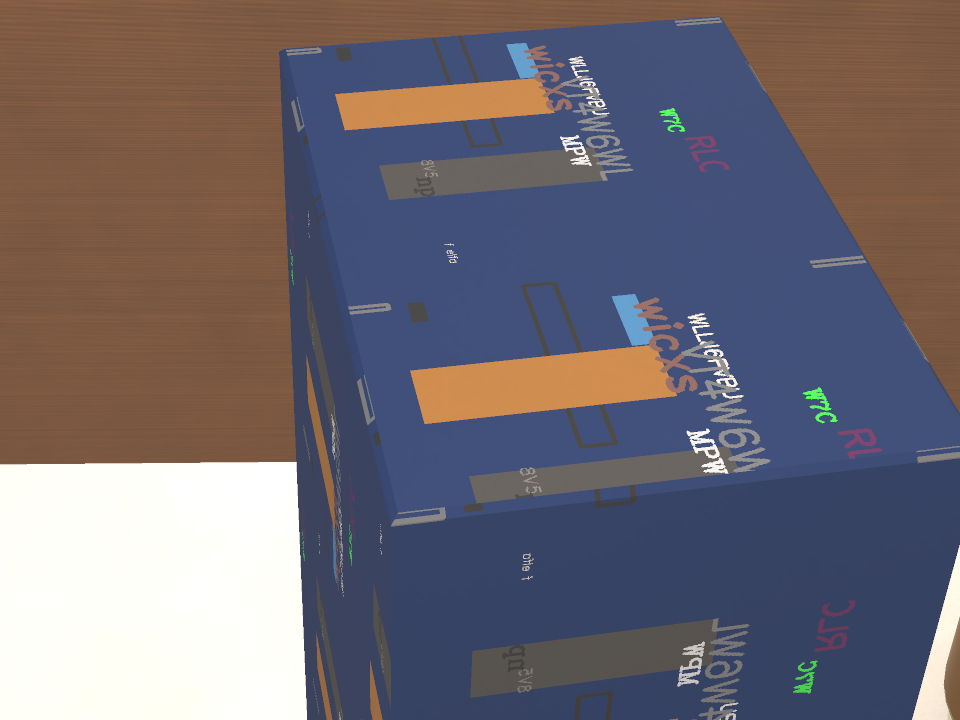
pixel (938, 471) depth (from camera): 7.5 inches
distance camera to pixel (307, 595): 11.8 inches
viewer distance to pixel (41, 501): 17.0 inches
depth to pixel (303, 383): 10.4 inches
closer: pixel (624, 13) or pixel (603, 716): pixel (603, 716)
